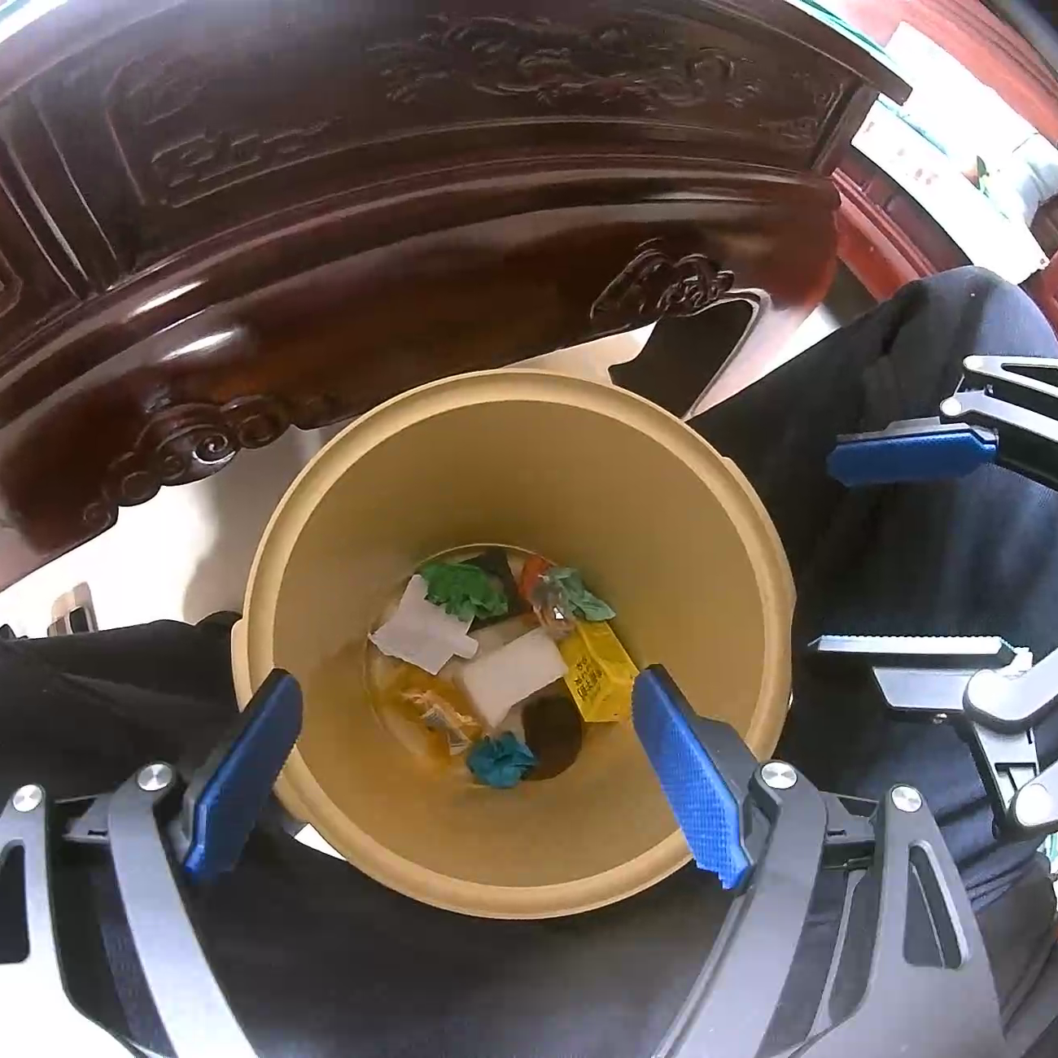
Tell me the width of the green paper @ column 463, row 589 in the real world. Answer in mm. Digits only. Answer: 70
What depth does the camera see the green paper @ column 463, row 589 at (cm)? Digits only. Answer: 44.7
